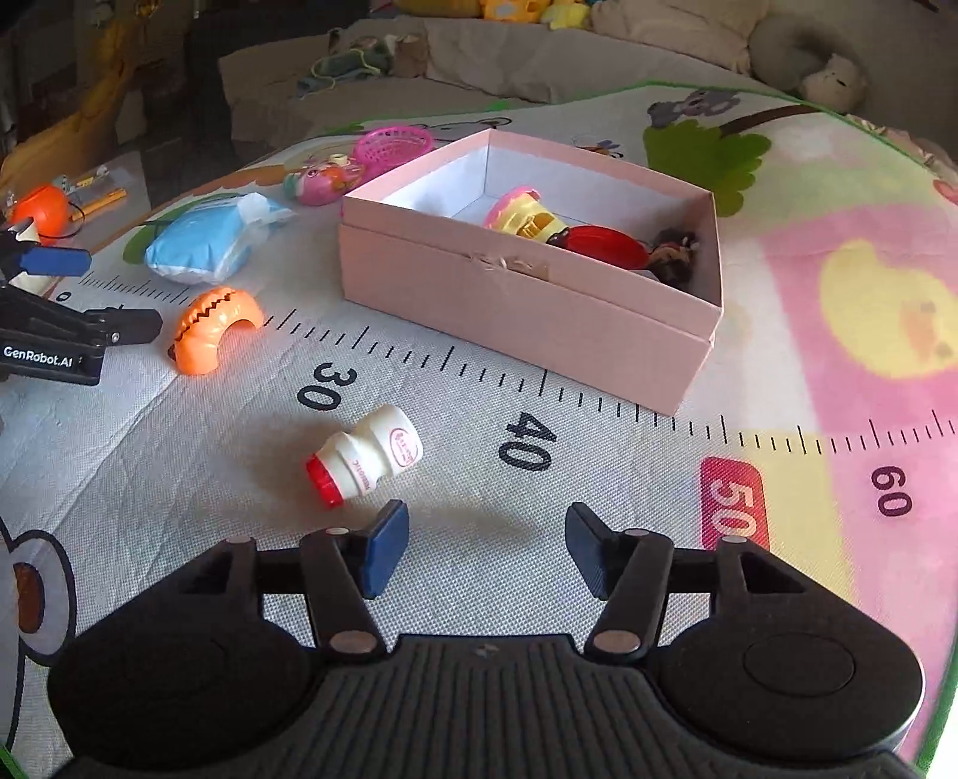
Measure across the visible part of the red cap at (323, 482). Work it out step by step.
True size ~ 2.1 cm
Edge pixels: (310, 458), (337, 506)
Apparent size = sqrt((337 - 310)**2 + (506 - 458)**2) = 55 px
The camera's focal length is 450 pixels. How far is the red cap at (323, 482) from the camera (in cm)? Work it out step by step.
Distance = focal length * true size / apparent size = 450 * 2.1 / 55 = 17.2 cm
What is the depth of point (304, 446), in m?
0.187
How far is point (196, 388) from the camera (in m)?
0.202
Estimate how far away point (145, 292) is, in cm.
25.2
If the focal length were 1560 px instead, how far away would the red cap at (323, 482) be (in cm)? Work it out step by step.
Distance = focal length * true size / apparent size = 1560 * 2.1 / 55 = 59.6 cm
